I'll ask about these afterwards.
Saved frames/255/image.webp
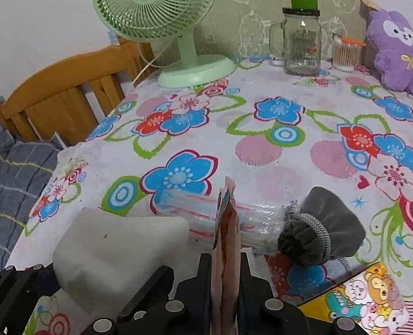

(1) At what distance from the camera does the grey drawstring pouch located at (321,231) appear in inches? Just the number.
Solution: 5
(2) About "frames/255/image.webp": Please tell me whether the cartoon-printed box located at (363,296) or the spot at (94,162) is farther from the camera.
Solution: spot at (94,162)
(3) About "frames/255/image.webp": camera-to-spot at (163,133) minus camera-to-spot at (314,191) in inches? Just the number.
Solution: 6
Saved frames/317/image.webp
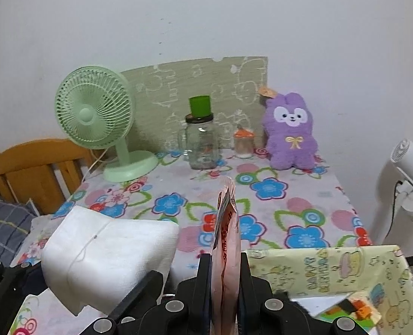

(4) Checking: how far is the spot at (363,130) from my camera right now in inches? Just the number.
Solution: 25
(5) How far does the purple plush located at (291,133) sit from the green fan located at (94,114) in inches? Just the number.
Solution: 19
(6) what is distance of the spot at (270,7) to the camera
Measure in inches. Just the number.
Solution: 20
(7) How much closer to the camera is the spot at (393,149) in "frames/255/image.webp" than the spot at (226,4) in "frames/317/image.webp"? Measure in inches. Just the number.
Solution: 12
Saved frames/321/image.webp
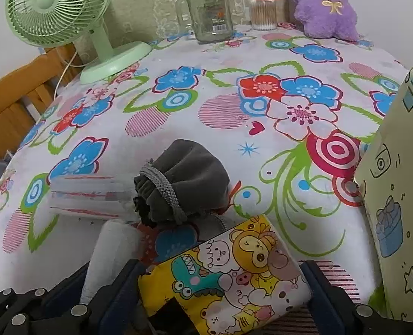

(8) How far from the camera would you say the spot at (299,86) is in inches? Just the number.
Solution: 9
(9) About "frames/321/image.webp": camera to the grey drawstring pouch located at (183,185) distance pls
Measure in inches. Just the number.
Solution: 5
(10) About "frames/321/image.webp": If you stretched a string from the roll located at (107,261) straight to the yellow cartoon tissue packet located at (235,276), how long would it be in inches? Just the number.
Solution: 3
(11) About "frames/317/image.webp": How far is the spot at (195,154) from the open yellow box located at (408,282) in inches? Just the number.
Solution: 21
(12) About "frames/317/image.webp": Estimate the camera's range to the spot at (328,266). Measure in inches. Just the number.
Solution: 8
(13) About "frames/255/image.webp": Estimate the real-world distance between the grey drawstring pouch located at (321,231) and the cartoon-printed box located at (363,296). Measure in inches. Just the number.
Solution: 2
